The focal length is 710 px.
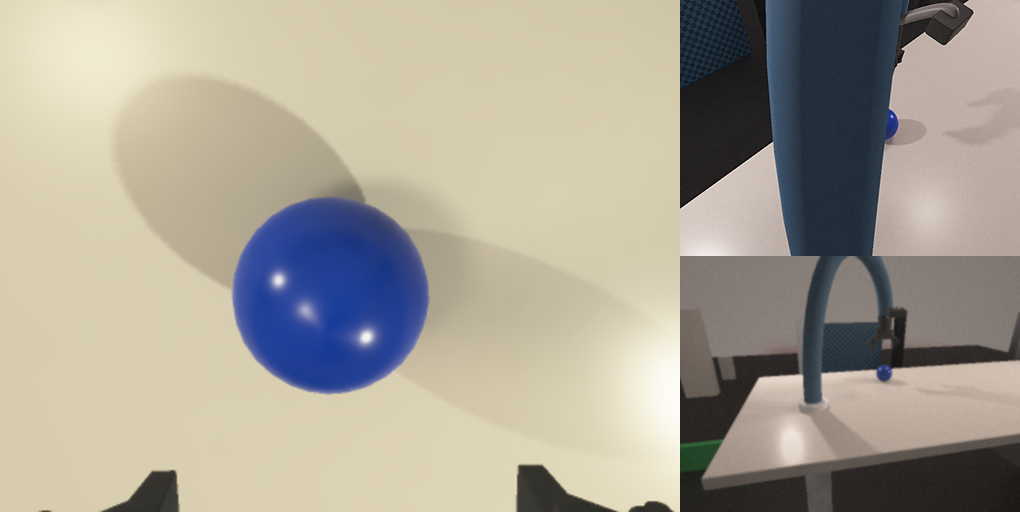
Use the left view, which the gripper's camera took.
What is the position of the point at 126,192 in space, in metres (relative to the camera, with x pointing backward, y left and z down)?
(-0.267, 0.081, -0.024)

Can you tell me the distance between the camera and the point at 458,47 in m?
0.248

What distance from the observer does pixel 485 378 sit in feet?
0.945

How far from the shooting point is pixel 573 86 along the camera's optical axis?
25.2 centimetres

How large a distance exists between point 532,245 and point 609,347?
54 mm

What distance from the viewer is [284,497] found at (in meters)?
0.308

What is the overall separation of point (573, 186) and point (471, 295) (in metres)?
0.056

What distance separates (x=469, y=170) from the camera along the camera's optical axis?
26.2 centimetres

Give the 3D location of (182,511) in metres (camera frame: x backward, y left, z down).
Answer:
(-0.311, 0.069, 0.112)

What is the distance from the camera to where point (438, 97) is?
9.99 inches

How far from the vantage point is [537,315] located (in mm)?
279

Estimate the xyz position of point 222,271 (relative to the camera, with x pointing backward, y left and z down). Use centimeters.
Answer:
(-27.6, 4.6, 0.6)

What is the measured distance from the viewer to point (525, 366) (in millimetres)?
286

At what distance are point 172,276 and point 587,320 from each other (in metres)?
0.164

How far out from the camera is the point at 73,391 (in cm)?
29.4

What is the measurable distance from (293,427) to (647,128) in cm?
18.0
